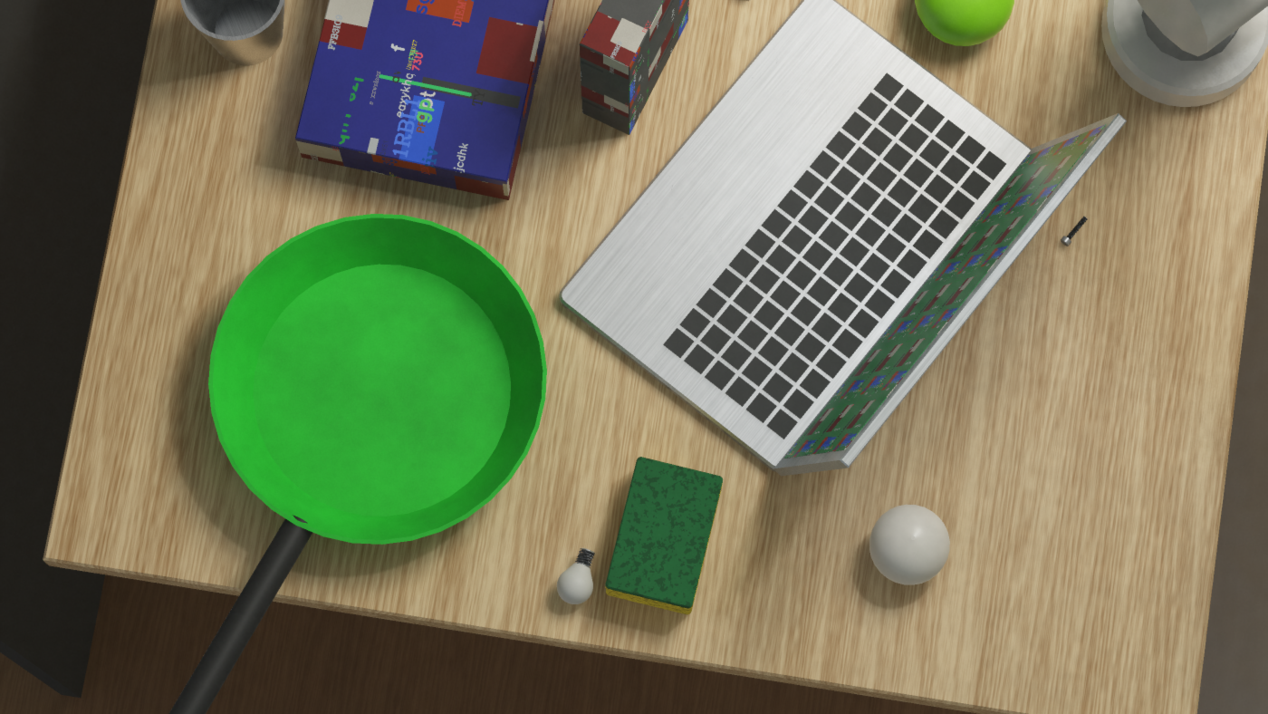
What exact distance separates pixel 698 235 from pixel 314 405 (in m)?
0.30

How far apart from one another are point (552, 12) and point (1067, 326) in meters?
0.45

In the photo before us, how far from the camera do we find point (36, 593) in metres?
2.93

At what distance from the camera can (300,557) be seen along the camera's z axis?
7.601 ft

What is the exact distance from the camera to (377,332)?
7.707ft

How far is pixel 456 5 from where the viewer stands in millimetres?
2354

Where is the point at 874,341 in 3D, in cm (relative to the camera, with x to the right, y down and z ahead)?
(17.3, -1.1, 234.1)

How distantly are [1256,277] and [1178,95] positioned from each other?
1.471 feet

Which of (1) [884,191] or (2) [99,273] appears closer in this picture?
(1) [884,191]

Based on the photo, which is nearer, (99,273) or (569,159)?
(569,159)

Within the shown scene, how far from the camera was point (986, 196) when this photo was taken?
2365mm

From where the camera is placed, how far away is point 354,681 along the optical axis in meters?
3.23

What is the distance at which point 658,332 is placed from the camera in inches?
92.19

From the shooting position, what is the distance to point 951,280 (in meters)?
2.26

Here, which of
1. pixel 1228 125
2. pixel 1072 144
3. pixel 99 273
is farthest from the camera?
pixel 99 273

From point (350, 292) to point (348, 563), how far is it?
0.650ft

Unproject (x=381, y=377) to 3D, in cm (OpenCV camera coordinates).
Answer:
(-18.2, 1.5, 234.2)
